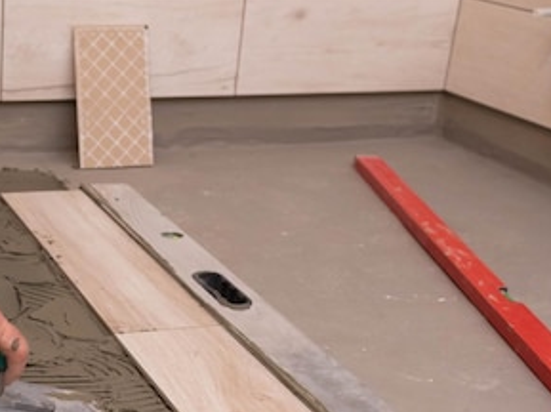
the beige mosaic tile sample width, estimated	0.13 m.
max dimension of the beige mosaic tile sample	0.25 m.
